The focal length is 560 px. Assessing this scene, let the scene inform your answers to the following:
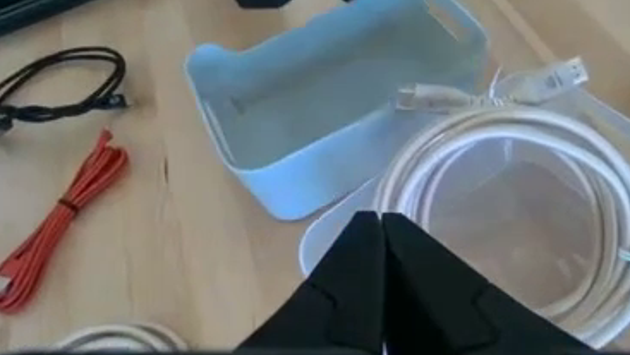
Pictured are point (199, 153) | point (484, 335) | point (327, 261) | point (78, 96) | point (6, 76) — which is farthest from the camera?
point (6, 76)

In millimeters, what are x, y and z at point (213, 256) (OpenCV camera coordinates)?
(-74, 57, 418)

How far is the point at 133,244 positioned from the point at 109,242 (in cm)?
2.2

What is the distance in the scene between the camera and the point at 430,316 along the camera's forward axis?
7.0 cm

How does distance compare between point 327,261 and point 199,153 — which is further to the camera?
point 199,153

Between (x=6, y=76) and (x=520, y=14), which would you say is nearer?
(x=520, y=14)

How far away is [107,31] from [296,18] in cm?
21.6

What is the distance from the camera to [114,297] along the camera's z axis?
41.9cm

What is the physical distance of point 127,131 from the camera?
0.510 metres

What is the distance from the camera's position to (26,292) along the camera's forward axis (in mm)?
430

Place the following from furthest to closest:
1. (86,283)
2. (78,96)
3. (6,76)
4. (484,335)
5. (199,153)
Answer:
1. (6,76)
2. (78,96)
3. (199,153)
4. (86,283)
5. (484,335)

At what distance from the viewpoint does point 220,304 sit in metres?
0.396

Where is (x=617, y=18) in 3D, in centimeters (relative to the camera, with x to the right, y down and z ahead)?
(25.3, -13.4, 45.0)

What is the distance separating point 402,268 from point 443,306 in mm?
13

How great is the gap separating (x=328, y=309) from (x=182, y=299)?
35.7cm

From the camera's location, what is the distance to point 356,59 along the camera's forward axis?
1.620ft

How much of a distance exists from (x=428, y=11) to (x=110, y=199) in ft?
1.054

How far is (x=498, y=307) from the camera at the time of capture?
0.069 meters

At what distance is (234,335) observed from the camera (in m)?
0.381

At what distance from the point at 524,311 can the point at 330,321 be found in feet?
0.078

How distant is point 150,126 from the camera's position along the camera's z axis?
507 mm

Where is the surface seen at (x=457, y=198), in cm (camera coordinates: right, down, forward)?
(10.1, 1.4, 39.6)

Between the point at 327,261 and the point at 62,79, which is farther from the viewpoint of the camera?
the point at 62,79
